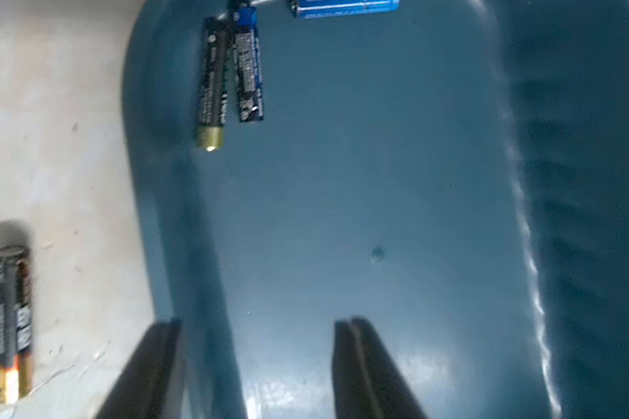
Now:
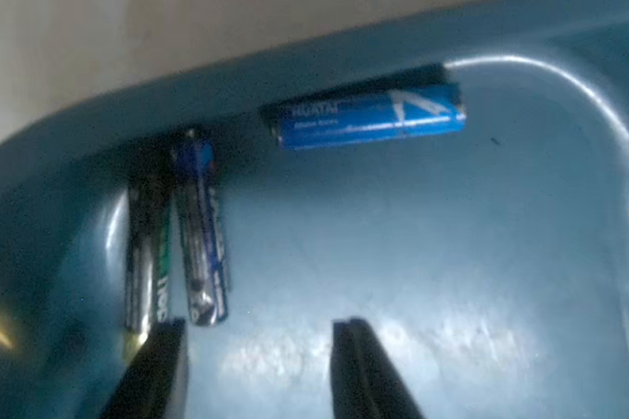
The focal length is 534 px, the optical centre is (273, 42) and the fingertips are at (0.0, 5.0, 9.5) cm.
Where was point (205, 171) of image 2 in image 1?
[254, 26]
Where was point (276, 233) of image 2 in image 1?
[293, 67]
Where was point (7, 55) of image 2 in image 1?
out of view
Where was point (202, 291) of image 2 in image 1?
[250, 100]
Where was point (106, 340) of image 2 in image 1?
[183, 134]
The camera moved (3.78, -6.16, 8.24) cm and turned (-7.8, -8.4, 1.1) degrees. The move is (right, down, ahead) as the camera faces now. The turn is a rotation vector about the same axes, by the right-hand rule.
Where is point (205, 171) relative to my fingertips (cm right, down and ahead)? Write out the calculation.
In image 1: (254, 26)
Lens distortion: small
Without the rotation = (254, 26) rotated by (7.8, 8.4, -1.1) degrees = (332, -48)
Shift in y = -48 - 171 = -219 px
Pixels from centre = -48 - 42 = -90 px
Depth = (focal length × move down - pixels from centre × move ahead) / shift = (534 × (-6.16) - (-90) × 8.24) / (-219) = (-3289.44 - (-741.6)) / (-219) = -2547.84 / (-219) = 11.6 cm
Right of the camera ≈ -1.5 cm
Down from the camera ≈ 2.6 cm
Offset = (right, down, depth) - fingertips = (-1.5, 2.6, 11.6) - (0.0, 5.0, 9.5) = (-1.5, -2.4, 2.1) cm
Would the fingertips close on that exact spot? no
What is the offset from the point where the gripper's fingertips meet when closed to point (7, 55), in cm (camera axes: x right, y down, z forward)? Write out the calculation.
In image 1: out of view, so can't triangulate
Depth by eye ≈ 13.0 cm
Right of the camera = (x - centre x) × depth / focal length = (7 - 273) × 13.0 / 534 = -6.5 cm
Down from the camera = (y - centre y) × depth / focal length = (55 - 42) × 13.0 / 534 = 0.3 cm
Offset = (right, down, depth) - fingertips = (-6.5, 0.3, 13.0) - (0.0, 5.0, 9.5) = (-6.5, -4.7, 3.5) cm
Would the fingertips close on that exact spot? no
